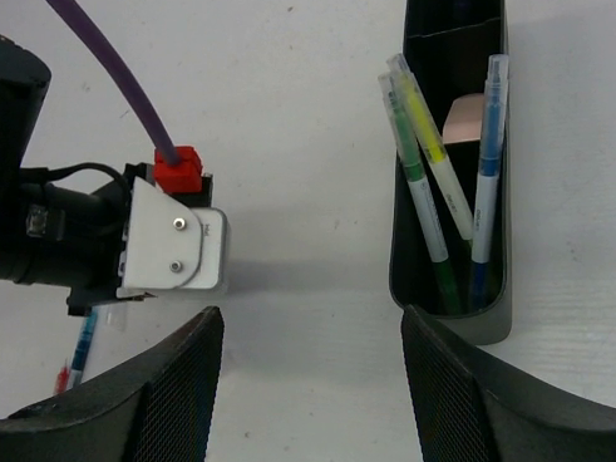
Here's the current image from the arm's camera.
Is the surface at (37, 386) farther from the camera than the surface at (266, 402)? (Y/N) Y.
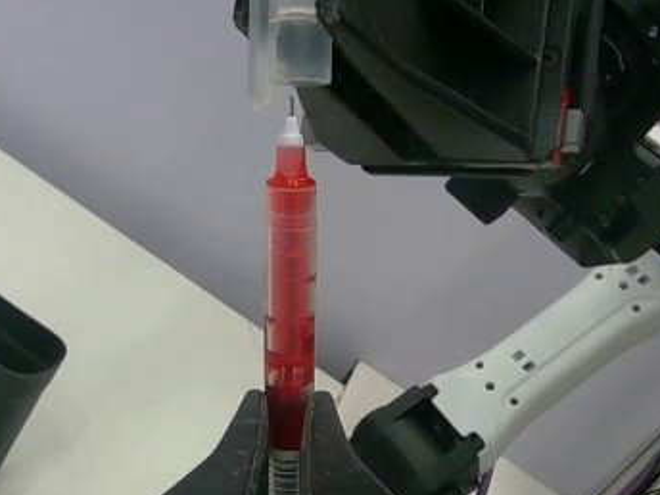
Is the surface at (543, 148) farther from the camera than the surface at (528, 434)? (Y/N) N.
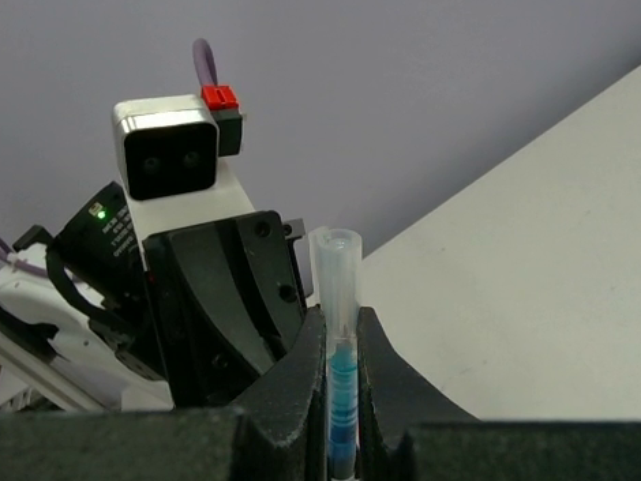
Is the surface at (599, 285) farther from the camera than the surface at (427, 318)? (Y/N) N.
